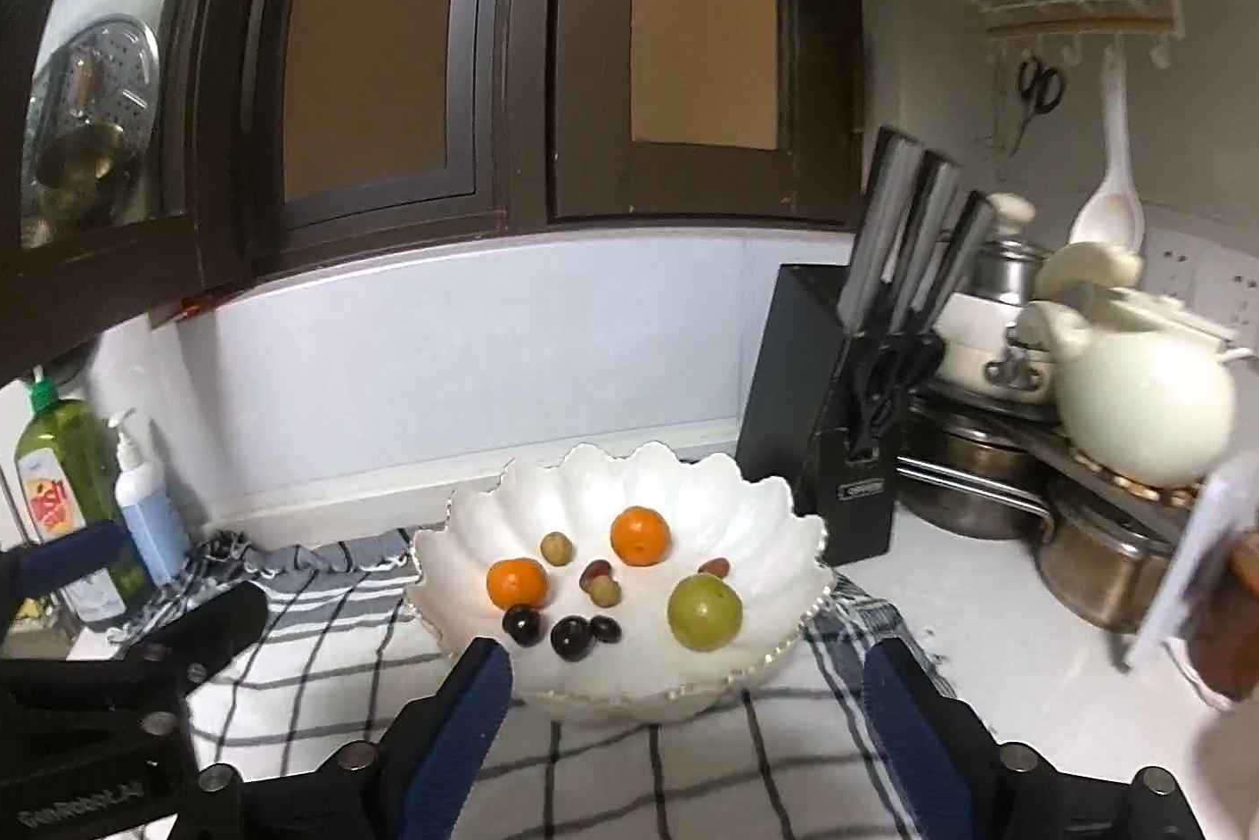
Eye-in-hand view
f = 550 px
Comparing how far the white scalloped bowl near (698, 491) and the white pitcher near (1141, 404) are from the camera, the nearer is the white pitcher.
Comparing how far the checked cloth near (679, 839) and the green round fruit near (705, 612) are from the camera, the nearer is the checked cloth.
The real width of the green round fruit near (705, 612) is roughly 1.9 inches.
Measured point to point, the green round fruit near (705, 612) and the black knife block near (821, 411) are 6.4 inches apart.
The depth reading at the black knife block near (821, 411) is 15.0 inches.
